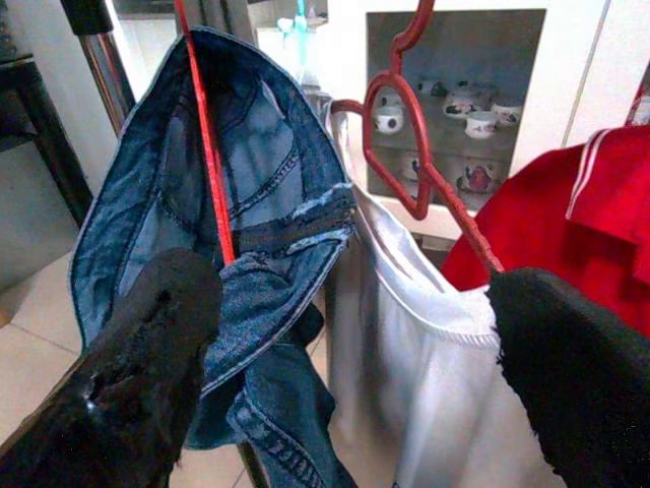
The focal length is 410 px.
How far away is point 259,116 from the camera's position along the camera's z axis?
29.2cm

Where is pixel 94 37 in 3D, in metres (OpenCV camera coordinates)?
(-0.150, -0.131, 0.259)

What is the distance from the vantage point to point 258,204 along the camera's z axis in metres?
0.283

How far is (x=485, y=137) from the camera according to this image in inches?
30.54

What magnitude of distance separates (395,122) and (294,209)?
0.625 metres

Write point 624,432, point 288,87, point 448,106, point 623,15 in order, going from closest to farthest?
point 624,432 → point 288,87 → point 623,15 → point 448,106

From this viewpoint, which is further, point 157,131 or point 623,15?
point 623,15

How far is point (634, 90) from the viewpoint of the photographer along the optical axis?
1.755 ft

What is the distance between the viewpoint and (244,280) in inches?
8.25

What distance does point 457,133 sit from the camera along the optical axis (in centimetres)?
81.3

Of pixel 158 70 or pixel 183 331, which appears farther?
pixel 158 70

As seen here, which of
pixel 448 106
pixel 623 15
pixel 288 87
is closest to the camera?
pixel 288 87

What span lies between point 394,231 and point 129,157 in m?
0.193

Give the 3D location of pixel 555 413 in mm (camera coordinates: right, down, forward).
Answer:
(43, 33, 78)

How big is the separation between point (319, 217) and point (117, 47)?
0.184 meters

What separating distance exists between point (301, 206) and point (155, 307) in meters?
0.190

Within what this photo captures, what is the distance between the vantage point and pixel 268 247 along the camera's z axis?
25.5 centimetres

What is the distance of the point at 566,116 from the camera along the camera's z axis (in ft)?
1.955

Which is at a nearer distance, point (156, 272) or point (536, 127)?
point (156, 272)

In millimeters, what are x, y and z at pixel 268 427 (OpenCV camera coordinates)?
(-29, 91, 199)

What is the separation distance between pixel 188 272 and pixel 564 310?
7.4cm

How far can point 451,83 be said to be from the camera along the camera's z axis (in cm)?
78.5

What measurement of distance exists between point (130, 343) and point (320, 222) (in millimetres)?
186
